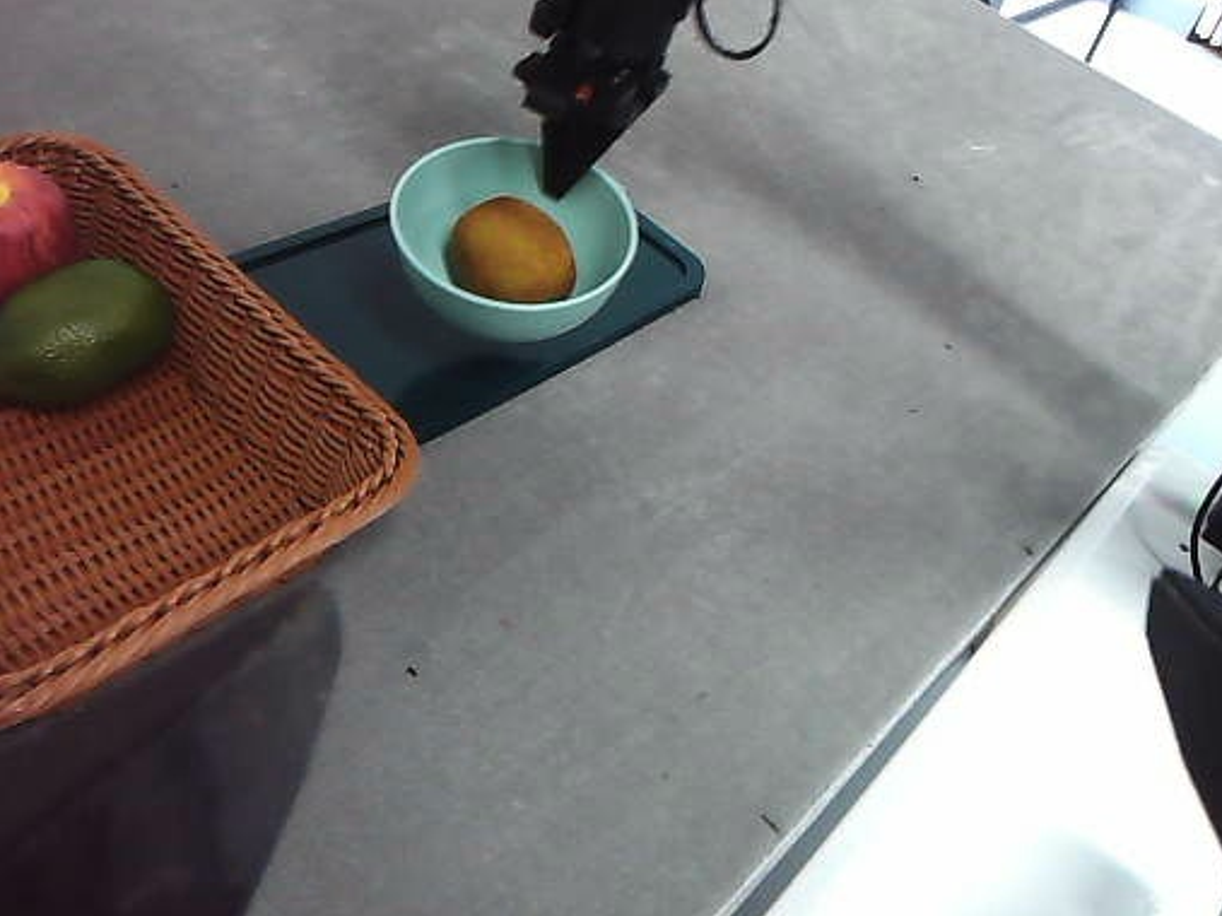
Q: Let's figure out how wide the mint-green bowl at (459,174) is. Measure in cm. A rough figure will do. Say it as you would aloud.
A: twelve centimetres
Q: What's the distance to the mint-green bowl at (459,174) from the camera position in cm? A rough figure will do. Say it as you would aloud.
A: sixty centimetres
